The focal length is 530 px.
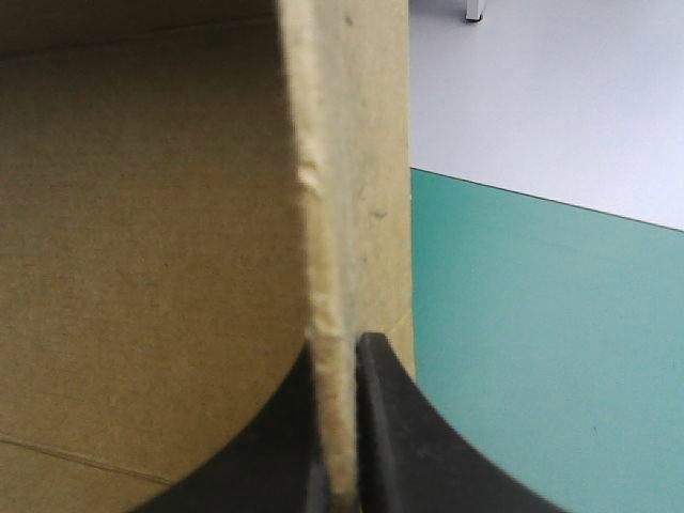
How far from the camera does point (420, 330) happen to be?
0.496 meters

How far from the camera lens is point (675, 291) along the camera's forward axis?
1.560ft

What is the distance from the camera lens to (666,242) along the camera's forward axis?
50.4cm

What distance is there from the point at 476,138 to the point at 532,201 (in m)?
0.458

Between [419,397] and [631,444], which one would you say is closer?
[419,397]

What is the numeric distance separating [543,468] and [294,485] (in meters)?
0.416

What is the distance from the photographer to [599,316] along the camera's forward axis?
0.474 m

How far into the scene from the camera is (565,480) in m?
0.407

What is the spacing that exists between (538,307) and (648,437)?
0.429 feet

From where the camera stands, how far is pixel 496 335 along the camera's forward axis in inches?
18.93

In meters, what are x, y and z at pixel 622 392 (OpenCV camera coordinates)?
(0.230, 0.132, 0.435)

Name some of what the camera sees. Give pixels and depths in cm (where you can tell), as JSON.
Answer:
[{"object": "teal-green cover", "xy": [534, 342], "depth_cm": 47.1}, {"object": "board", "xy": [342, 214]}]

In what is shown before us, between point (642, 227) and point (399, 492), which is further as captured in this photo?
point (642, 227)

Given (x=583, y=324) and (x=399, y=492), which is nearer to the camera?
(x=399, y=492)

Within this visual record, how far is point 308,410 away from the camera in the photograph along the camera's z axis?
8.5 centimetres

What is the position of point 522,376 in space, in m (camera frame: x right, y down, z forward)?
(0.156, 0.125, 0.456)

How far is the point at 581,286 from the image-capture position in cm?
49.3

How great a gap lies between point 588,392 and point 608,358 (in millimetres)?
37
